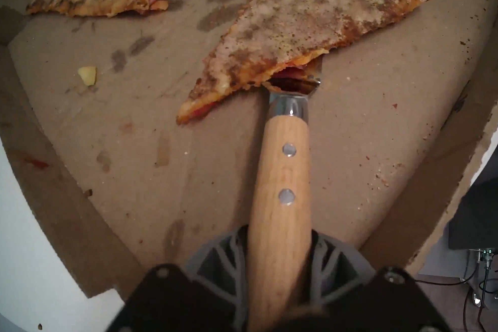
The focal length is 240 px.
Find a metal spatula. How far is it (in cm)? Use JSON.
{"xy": [281, 187], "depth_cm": 10.9}
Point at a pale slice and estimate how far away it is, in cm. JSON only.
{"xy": [311, 5], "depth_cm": 16.4}
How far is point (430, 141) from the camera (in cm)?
14.6
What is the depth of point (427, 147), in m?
0.14
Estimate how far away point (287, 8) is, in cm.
16.3
